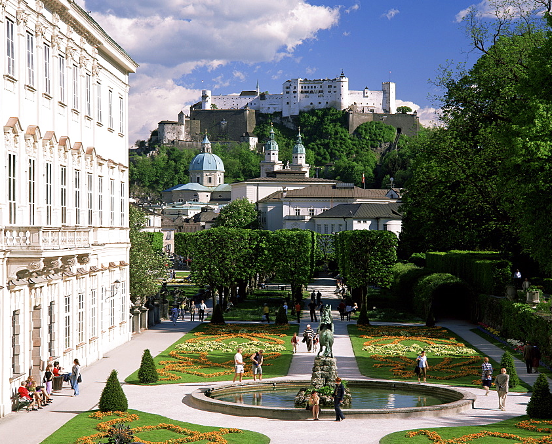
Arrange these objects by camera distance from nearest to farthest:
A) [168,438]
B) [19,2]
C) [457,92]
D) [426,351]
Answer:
[168,438] → [19,2] → [426,351] → [457,92]

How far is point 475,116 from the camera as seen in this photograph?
53.3 m

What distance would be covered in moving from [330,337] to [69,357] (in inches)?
455

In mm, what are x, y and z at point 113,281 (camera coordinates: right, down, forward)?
(-8565, 3134, 40670)

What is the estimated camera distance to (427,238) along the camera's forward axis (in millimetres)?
65619

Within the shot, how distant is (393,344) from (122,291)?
600 inches

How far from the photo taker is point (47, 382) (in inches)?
1050

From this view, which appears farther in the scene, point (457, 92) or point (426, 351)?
point (457, 92)

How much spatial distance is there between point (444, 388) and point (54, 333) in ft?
48.3

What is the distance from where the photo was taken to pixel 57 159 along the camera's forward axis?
2987 cm

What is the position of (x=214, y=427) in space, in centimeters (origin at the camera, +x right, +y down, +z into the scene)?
(-180, 596, 2224)

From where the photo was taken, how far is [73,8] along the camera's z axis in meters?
31.3

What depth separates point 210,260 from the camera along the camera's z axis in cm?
5763

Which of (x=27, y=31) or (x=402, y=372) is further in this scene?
(x=402, y=372)

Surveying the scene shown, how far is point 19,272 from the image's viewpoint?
24227mm

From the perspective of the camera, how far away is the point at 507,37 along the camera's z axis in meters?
49.9

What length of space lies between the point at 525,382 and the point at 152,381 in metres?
14.8

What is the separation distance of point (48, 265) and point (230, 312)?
32.5 meters

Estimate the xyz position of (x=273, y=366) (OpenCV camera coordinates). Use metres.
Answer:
(-0.13, 6.52, 34.63)

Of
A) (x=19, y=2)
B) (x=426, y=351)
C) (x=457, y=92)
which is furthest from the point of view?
(x=457, y=92)

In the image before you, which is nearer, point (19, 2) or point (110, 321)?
point (19, 2)

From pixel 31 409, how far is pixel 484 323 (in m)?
32.2

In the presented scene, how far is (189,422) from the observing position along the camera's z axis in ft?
75.0
